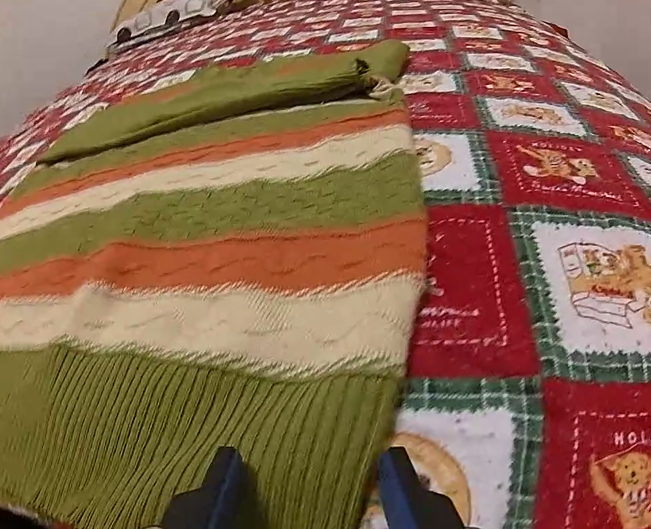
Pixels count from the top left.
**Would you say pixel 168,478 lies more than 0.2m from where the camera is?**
No

